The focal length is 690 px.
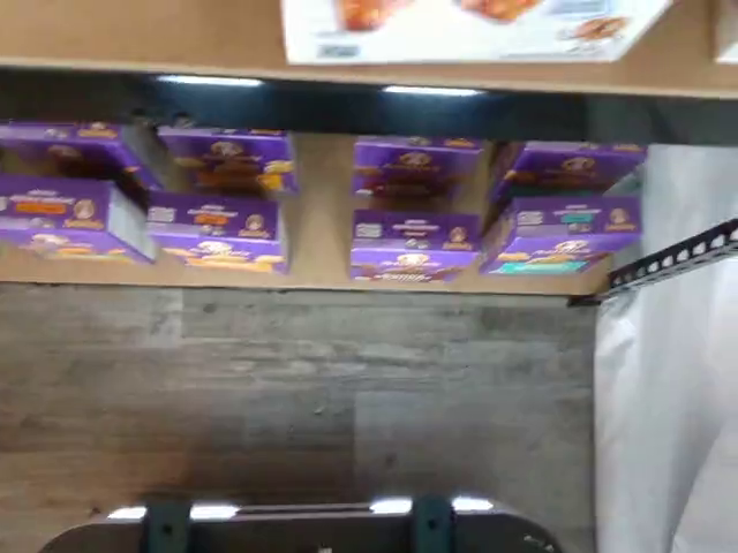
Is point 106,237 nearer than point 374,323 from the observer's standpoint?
Yes

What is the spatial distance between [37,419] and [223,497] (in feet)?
0.914

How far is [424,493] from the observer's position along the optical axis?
983mm

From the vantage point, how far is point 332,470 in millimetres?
980

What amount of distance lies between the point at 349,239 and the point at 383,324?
14.2 cm

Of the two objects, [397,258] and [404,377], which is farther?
[404,377]

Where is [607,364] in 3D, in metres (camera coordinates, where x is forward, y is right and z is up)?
(0.973, 0.319, -0.105)

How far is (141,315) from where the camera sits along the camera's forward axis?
3.275ft

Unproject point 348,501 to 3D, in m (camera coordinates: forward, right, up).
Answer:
(0.975, -0.042, -0.298)

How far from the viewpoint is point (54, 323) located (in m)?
0.991

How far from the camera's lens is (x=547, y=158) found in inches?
31.52

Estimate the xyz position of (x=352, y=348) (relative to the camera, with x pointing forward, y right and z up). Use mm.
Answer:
(1007, -39, -86)

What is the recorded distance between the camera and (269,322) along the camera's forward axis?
100.6 cm

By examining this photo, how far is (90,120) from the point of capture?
352mm

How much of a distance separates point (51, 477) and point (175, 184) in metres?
0.436

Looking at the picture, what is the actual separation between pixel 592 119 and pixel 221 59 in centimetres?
17.8

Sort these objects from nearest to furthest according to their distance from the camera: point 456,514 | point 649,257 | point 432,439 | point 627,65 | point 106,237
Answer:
point 627,65, point 456,514, point 106,237, point 649,257, point 432,439

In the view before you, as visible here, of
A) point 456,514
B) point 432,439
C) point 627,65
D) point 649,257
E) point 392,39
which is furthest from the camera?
point 432,439

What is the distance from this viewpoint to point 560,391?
1015 millimetres

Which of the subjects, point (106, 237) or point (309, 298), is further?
point (309, 298)

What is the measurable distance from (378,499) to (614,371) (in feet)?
1.220

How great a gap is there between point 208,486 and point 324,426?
0.179 metres

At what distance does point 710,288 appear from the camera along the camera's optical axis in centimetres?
94.4
